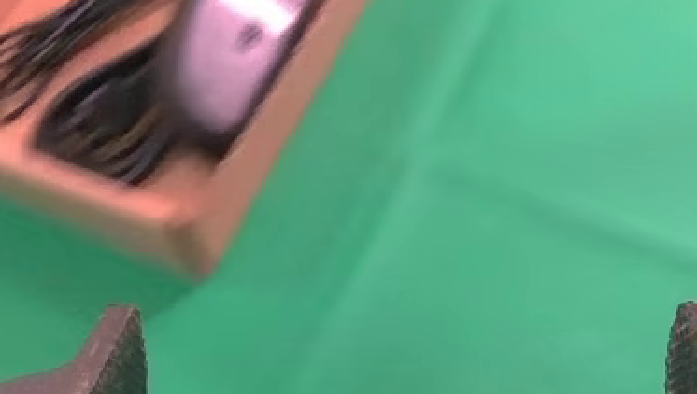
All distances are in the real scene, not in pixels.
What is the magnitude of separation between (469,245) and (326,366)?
0.261 ft

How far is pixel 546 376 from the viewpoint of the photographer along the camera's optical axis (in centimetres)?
31.1

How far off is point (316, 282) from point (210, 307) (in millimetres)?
47

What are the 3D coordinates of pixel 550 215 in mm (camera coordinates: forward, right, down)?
(346, 86, 9)

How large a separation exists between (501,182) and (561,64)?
0.069 metres

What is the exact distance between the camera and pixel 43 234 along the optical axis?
0.374 m

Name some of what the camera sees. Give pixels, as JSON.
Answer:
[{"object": "box", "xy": [126, 195]}]

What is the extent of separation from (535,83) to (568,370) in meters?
0.139

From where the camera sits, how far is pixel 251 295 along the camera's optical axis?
1.133 feet

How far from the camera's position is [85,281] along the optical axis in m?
0.359

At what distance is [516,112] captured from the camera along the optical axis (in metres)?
0.375

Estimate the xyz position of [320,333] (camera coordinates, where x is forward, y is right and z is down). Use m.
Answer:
(0.333, -0.011, 0.057)

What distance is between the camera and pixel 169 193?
1.220 feet

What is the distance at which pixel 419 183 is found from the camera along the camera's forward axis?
363 millimetres

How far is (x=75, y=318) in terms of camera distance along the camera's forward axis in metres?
0.350
